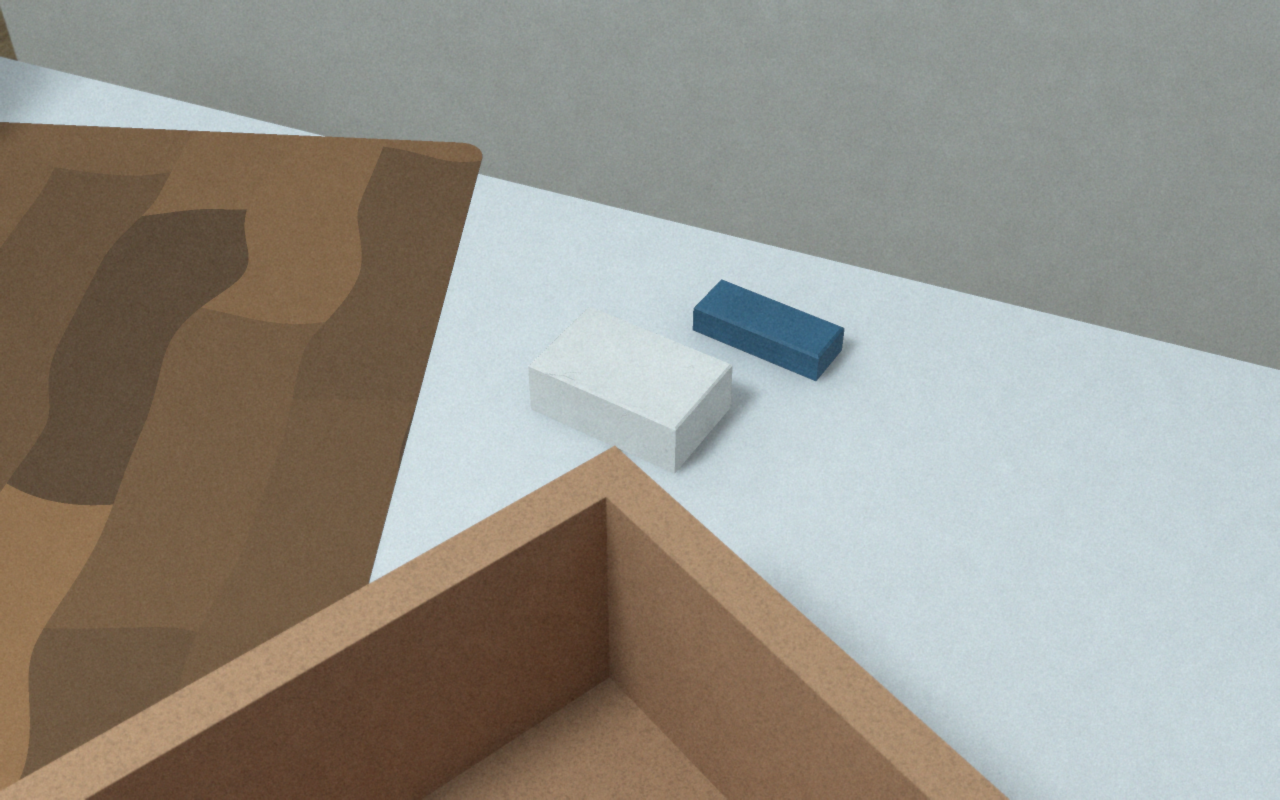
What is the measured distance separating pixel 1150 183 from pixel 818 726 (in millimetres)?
490

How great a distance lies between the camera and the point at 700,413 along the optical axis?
1.546 ft

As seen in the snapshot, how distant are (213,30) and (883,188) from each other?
0.41 metres

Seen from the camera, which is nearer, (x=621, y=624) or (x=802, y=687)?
(x=802, y=687)

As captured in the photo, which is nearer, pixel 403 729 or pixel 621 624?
pixel 403 729

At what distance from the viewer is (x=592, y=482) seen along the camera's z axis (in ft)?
1.20

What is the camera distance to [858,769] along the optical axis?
1.054 ft

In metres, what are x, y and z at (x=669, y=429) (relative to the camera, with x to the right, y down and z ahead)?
(0.009, 0.009, 0.460)

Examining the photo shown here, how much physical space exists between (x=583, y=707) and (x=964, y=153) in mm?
451

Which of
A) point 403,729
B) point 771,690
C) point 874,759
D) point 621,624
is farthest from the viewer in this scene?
point 621,624

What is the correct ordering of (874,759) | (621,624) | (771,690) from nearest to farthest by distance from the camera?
(874,759), (771,690), (621,624)

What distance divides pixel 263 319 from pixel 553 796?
220mm

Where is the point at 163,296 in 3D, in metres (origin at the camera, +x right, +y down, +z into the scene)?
(-0.169, -0.037, 0.535)

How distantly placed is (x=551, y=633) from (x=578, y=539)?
3.0 cm

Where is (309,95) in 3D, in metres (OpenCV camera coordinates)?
(-0.199, -0.184, 0.911)

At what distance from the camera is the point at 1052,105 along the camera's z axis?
72.7 centimetres

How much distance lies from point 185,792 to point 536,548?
9.4 centimetres

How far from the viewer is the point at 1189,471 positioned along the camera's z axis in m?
0.47

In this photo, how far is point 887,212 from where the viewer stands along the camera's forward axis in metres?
0.80

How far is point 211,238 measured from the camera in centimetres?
55.9

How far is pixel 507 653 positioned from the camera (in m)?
0.37

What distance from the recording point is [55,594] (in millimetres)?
436

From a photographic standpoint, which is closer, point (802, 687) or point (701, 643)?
point (802, 687)
